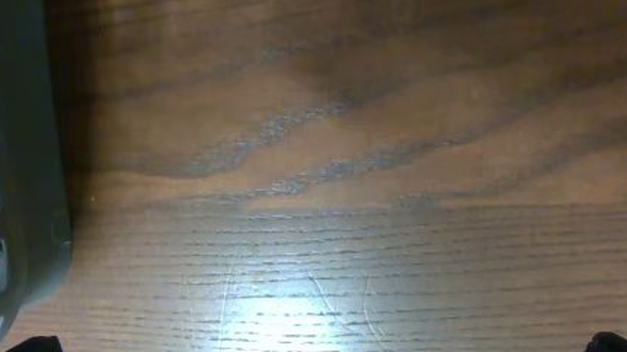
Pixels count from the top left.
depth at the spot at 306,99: 18.4 cm
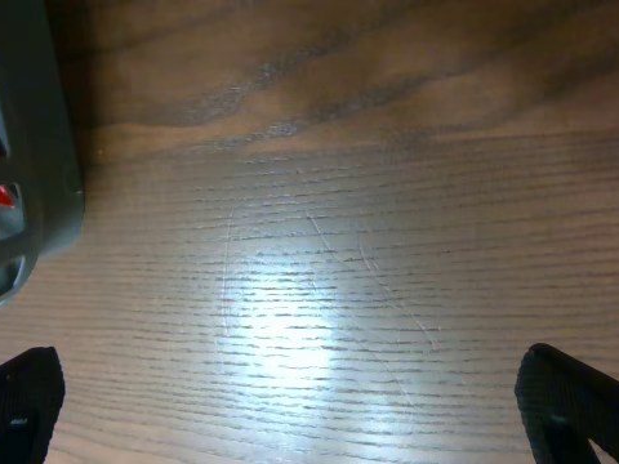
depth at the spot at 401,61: 15.4 cm
